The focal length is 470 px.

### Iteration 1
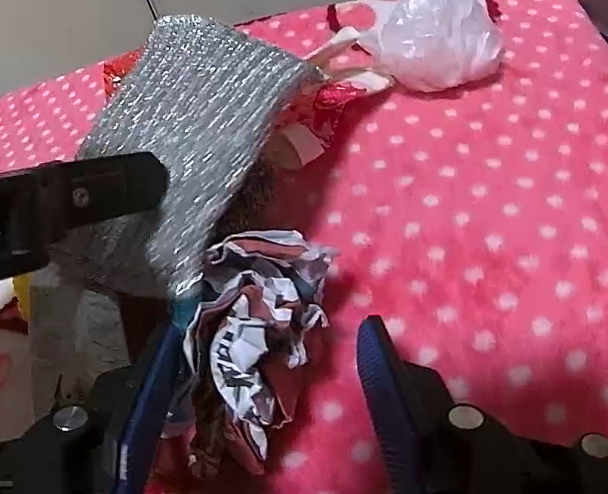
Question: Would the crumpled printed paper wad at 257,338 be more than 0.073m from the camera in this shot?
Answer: yes

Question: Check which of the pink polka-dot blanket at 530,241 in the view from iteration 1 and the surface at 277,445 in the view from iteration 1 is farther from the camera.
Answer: pink polka-dot blanket at 530,241 in the view from iteration 1


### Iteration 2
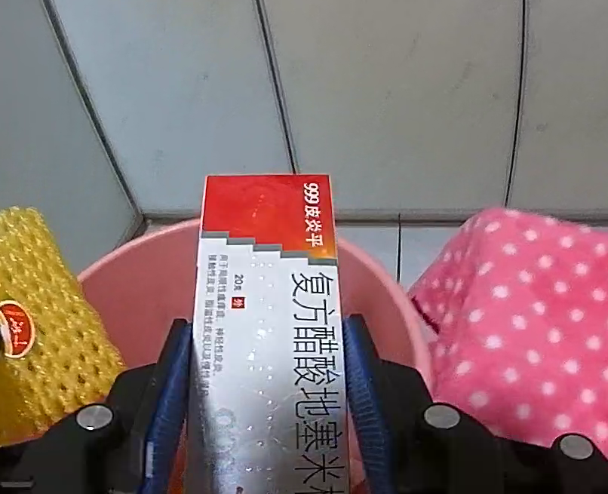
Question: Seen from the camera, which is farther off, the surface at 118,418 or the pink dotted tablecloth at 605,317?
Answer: pink dotted tablecloth at 605,317

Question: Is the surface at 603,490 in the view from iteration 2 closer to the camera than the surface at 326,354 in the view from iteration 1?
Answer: yes

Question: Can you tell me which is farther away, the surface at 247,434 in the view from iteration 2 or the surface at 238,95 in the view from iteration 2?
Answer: surface at 238,95 in the view from iteration 2


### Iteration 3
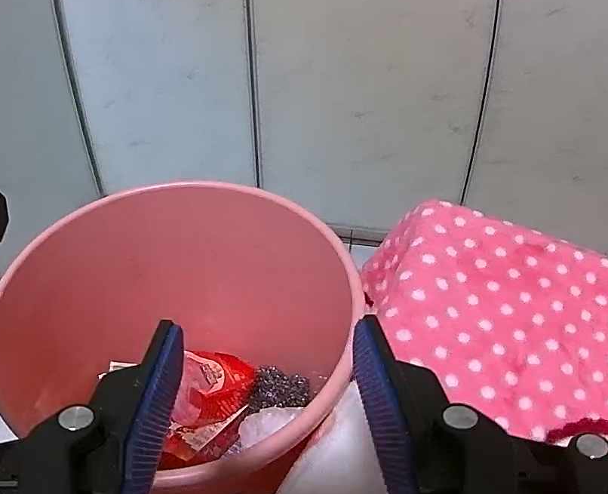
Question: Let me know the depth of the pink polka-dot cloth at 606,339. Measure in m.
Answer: 0.227

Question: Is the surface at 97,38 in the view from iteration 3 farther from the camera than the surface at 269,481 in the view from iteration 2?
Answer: yes

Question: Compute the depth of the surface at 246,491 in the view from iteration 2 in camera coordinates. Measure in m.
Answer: 0.097

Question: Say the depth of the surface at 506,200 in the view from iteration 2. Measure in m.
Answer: 0.808

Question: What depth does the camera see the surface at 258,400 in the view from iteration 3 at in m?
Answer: 0.368

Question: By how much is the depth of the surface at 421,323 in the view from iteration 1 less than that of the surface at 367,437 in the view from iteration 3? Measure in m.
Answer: 0.037

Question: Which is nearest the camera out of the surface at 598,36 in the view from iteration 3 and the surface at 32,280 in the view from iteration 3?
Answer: surface at 32,280 in the view from iteration 3

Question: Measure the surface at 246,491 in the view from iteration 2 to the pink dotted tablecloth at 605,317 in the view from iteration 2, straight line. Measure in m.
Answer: 0.189

